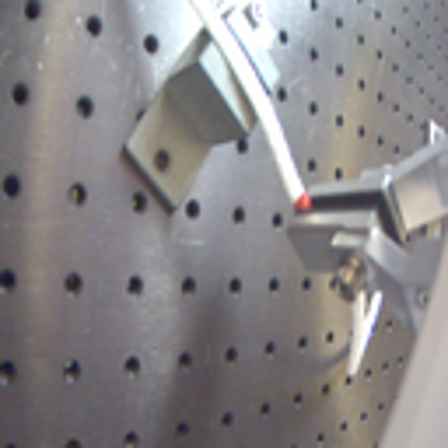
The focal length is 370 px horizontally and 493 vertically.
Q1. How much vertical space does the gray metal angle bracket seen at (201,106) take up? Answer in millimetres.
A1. about 29mm

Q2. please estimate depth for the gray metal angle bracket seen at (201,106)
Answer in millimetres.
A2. about 141mm

